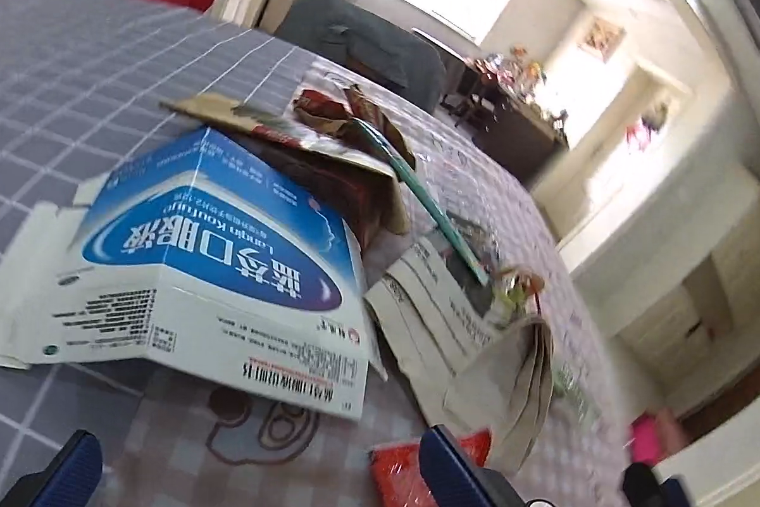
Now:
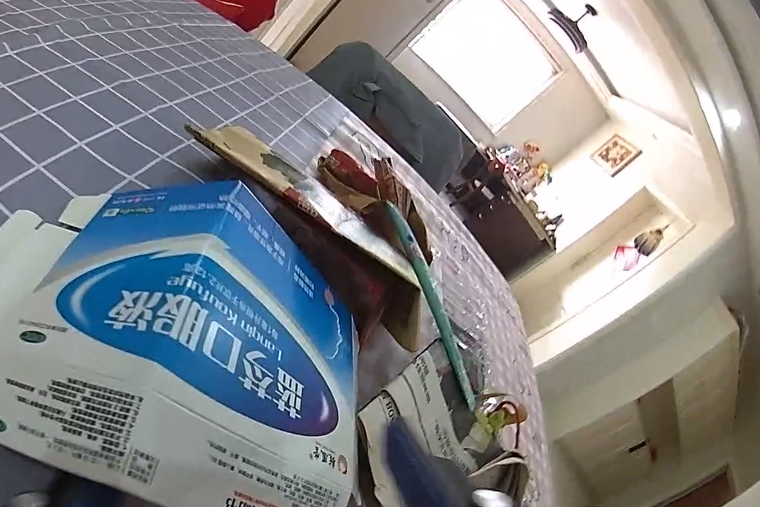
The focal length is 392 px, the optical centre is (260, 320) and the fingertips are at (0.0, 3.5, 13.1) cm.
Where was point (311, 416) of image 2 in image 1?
[313, 296]
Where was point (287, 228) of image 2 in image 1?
[263, 157]
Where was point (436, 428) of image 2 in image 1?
[452, 305]
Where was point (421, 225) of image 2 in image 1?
[396, 133]
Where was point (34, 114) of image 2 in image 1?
[29, 131]
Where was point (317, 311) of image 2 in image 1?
[303, 215]
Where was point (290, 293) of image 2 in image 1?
[272, 203]
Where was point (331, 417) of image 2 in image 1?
[334, 297]
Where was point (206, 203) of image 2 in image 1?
[184, 151]
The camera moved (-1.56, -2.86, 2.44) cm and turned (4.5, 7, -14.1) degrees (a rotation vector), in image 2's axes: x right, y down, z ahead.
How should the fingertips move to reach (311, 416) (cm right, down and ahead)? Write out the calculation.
In image 1: (313, 296)
Lens distortion: small
With the camera's turn undone = (313, 296) rotated by (-4.5, -7, 14.1) degrees = (266, 334)
Parallax in y = 334 - 416 = -82 px
Pixels from centre = 334 - 320 = 14 px
Depth = (focal length * move down - pixels from centre * move ahead) / parallax = (392 * (-2.86) - 14 * 2.44) / (-82) = (-1121.12 - 34.16) / (-82) = -1155.28 / (-82) = 14.1 cm
Right of the camera = (x - centre x) * depth / focal length = (311 - 260) * 14.1 / 392 = 1.8 cm
Down from the camera = (y - centre y) * depth / focal length = (416 - 320) * 14.1 / 392 = 3.5 cm
From the fingertips = (right, down, depth) - fingertips = (1.8, 3.5, 14.1) - (0.0, 3.5, 13.1) = (1.8, 0.0, 1.0) cm
Between the fingers? maybe
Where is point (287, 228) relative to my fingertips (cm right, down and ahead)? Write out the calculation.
In image 1: (263, 157)
Lens distortion: too large to triangulate
Depth: about 18.8 cm
Right of the camera = (x - centre x) * depth / focal length = (287 - 260) * 18.8 / 392 = 1.3 cm
Down from the camera = (y - centre y) * depth / focal length = (228 - 320) * 18.8 / 392 = -4.4 cm
From the fingertips = (right, down, depth) - fingertips = (1.3, -4.4, 18.8) - (0.0, 3.5, 13.1) = (1.3, -7.9, 5.7) cm
Between the fingers? no
